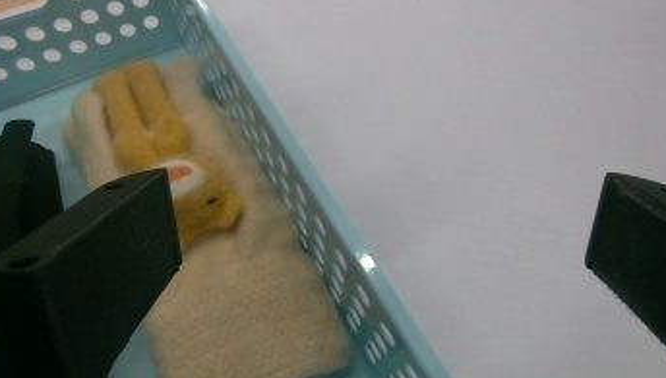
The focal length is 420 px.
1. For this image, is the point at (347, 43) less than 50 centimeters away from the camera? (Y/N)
Y.
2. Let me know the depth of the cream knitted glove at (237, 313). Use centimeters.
About 16.3 centimeters.
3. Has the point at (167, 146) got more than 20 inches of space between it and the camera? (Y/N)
N.
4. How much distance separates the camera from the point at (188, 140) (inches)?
About 7.9 inches.
